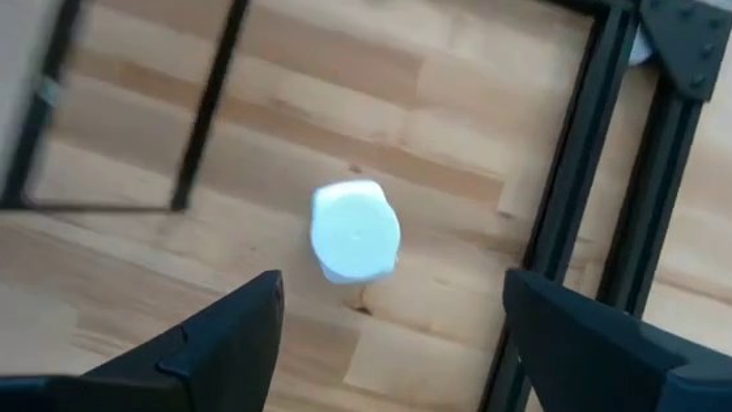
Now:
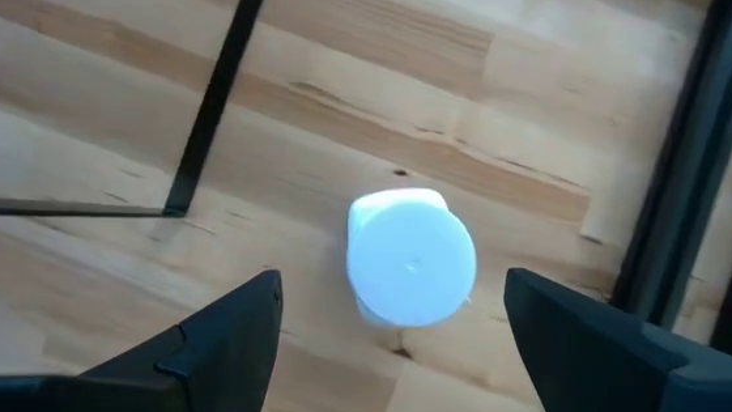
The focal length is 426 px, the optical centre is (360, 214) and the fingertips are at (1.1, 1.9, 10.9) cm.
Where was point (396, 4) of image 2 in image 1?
[348, 35]
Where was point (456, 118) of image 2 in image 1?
[397, 124]
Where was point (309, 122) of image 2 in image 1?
[282, 131]
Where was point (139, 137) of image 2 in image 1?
[144, 150]
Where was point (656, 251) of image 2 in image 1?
[553, 221]
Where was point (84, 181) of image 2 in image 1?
[104, 188]
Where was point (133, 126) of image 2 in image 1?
[139, 141]
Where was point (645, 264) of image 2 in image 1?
[544, 232]
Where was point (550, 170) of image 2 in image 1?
[472, 162]
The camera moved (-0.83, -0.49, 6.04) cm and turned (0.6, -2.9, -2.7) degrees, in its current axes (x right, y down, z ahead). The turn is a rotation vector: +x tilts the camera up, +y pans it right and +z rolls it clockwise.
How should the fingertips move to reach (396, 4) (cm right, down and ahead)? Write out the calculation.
In image 1: (348, 35)
Lens distortion: small
Corrected for the turn = (348, 35) rotated by (-0.6, 2.9, 2.7) degrees = (378, 40)
Shift in y = 40 − 4 = 36 px
Pixels from centre = 40 − 214 = -174 px
Depth = (focal length × move down − pixels from centre × move ahead) / shift = (426 × (-0.49) − (-174) × 6.04) / 36 = (-208.74 − (-1050.96)) / 36 = 842.22 / 36 = 23.4 cm
Right of the camera = (x − centre x) × depth / focal length = (396 − 360) × 23.4 / 426 = 2.0 cm
Down from the camera = (y − centre y) × depth / focal length = (4 − 214) × 23.4 / 426 = -11.5 cm
From the fingertips = (right, down, depth) − fingertips = (2.0, -11.5, 23.4) − (1.1, 1.9, 10.9) = (0.9, -13.4, 12.5) cm
Is that point where the fingertips would close? no
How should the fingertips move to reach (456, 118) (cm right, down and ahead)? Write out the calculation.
In image 1: (397, 124)
Lens distortion: small
Corrected for the turn = (397, 124) rotated by (-0.6, 2.9, 2.7) degrees = (423, 130)
Shift in x = 423 − 456 = -33 px
Pixels from centre = 423 − 360 = 63 px
Depth = (focal length × move right − pixels from centre × move ahead) / shift = (426 × (-0.83) − 63 × 6.04) / (-33) = (-353.58 − 380.52) / (-33) = -734.1 / (-33) = 22.2 cm
Right of the camera = (x − centre x) × depth / focal length = (456 − 360) × 22.2 / 426 = 5.0 cm
Down from the camera = (y − centre y) × depth / focal length = (118 − 214) × 22.2 / 426 = -5.0 cm
From the fingertips = (right, down, depth) − fingertips = (5.0, -5.0, 22.2) − (1.1, 1.9, 10.9) = (3.9, -6.9, 11.3) cm
Is that point where the fingertips would close? no
